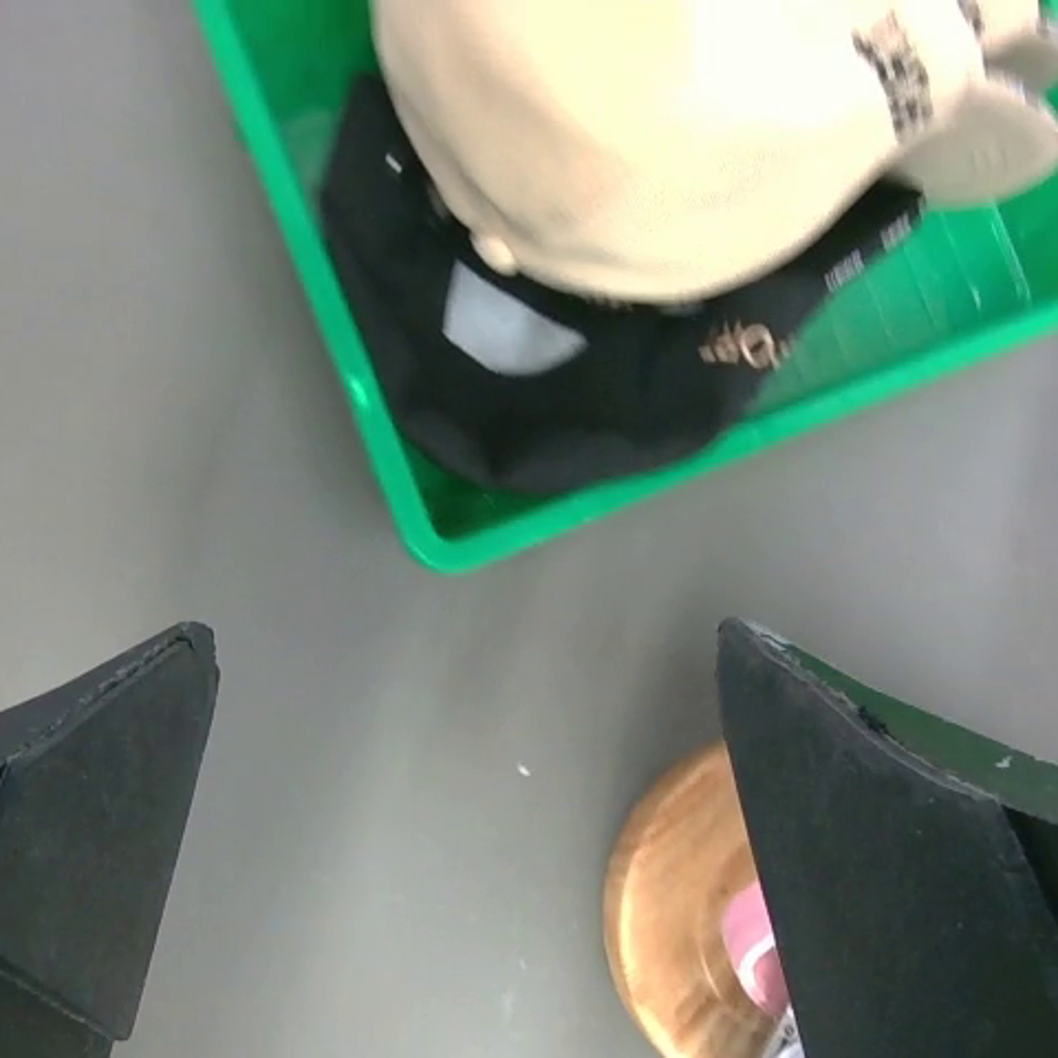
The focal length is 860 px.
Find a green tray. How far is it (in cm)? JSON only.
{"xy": [986, 281], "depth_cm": 43.2}
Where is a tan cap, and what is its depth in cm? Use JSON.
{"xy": [629, 148], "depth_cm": 23.2}
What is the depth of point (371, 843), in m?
0.353
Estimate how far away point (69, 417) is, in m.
0.344
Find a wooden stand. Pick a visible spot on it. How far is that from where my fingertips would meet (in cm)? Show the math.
Where the fingertips would meet: pixel (462, 641), depth ≈ 14.9 cm
Wooden stand: pixel (682, 860), depth ≈ 35.8 cm
Forward = object depth - fingertip depth = 35.8 - 14.9 = 20.9 cm
Right of the fingertips ≈ 9.3 cm
Down from the fingertips ≈ 11.9 cm
Straight-line distance = sqrt(forward^2 + right^2 + down^2) = sqrt(20.9^2 + 9.3^2 + 11.9^2) = 25.8 cm
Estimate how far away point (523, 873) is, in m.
0.365
